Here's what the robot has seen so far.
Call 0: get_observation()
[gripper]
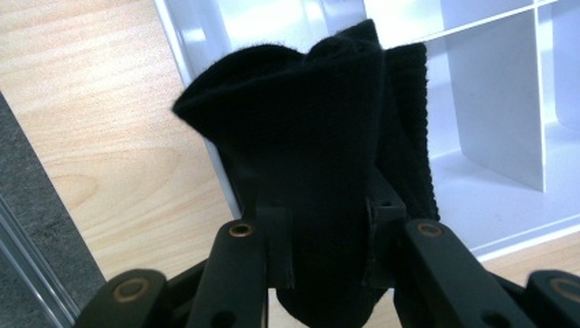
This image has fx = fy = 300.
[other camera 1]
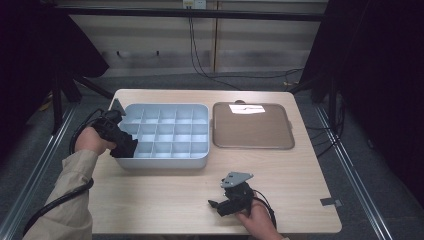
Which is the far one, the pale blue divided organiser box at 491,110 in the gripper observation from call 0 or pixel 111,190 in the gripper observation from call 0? Farther: pixel 111,190 in the gripper observation from call 0
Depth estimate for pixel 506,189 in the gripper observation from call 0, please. 13.8 cm from the camera.
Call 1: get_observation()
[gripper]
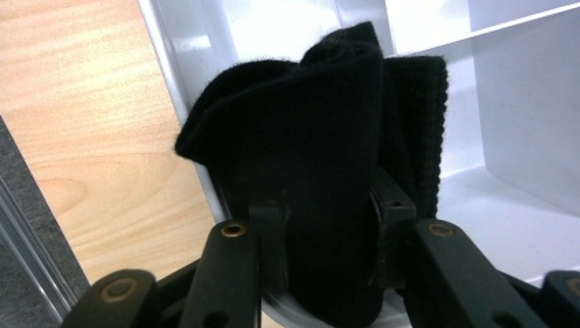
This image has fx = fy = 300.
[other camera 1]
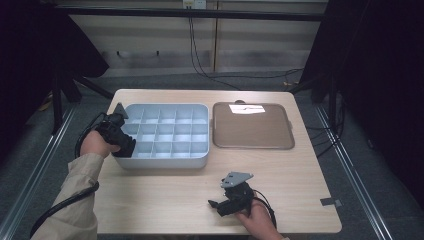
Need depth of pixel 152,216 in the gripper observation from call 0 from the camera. Its depth is about 17.1 cm.
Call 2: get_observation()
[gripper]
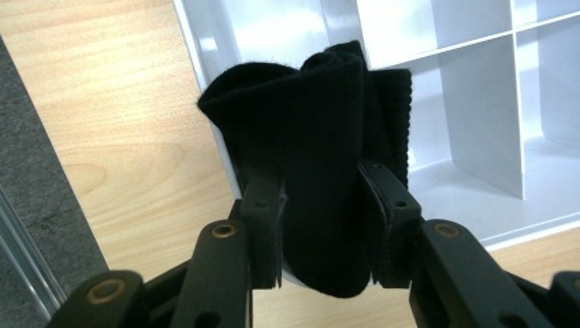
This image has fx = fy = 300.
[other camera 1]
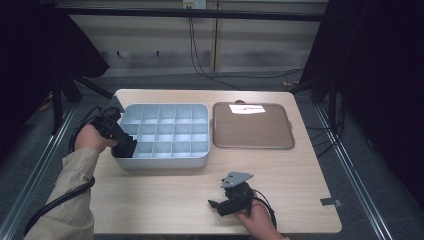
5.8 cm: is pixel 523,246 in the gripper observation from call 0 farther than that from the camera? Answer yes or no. yes
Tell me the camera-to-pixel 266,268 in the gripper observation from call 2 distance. That's 7.6 cm.
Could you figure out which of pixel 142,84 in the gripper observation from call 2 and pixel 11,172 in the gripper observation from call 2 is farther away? It would be pixel 11,172 in the gripper observation from call 2.
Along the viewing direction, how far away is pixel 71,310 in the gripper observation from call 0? Roughly 91.7 cm.
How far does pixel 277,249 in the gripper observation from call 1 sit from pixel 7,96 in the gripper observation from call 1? Straight line: 15.2 cm.
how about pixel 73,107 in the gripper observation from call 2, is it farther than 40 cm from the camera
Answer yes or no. no
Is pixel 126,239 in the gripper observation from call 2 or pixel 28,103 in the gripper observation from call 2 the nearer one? Pretty sure it's pixel 126,239 in the gripper observation from call 2.
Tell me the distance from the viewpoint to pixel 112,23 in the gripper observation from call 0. Around 14.3 cm.
